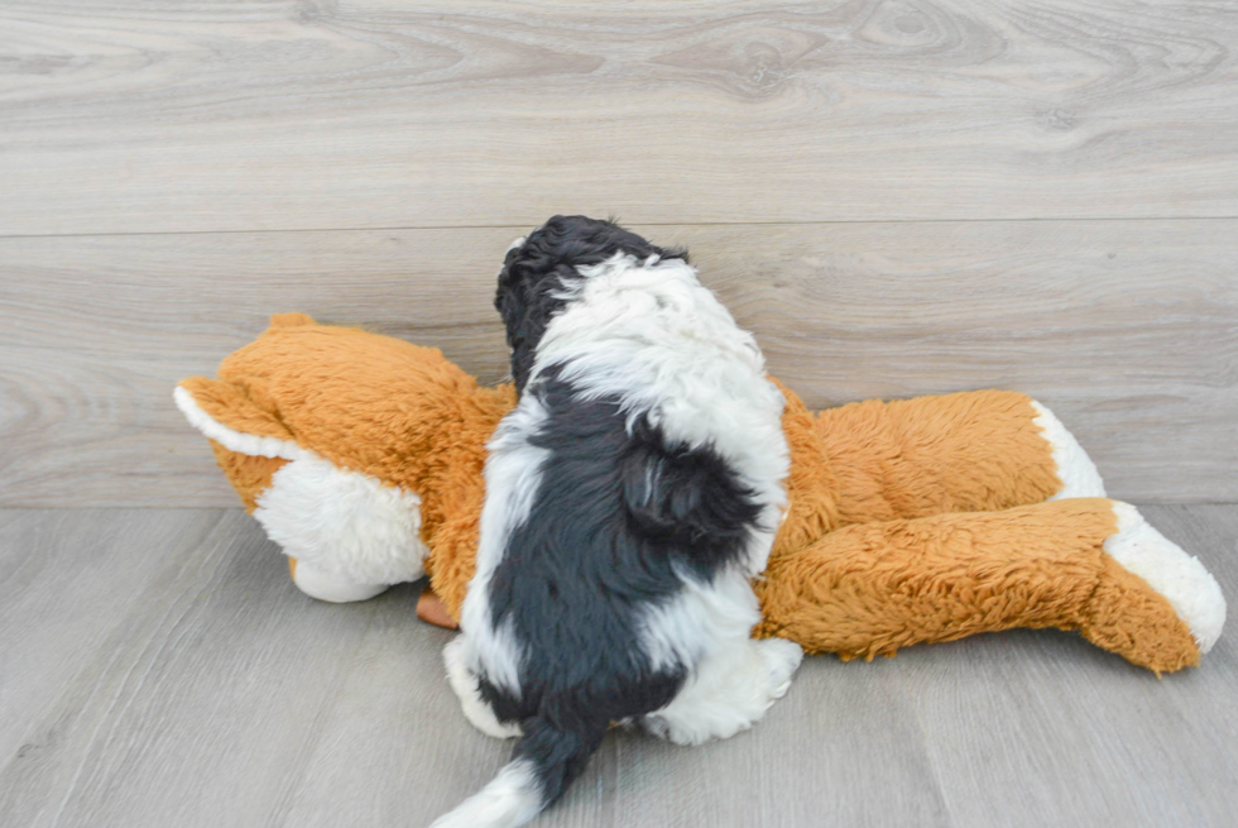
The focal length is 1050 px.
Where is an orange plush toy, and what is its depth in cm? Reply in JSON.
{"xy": [835, 549], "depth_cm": 58.5}
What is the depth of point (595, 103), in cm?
62.4
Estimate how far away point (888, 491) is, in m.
0.623
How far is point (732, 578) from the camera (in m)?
0.529
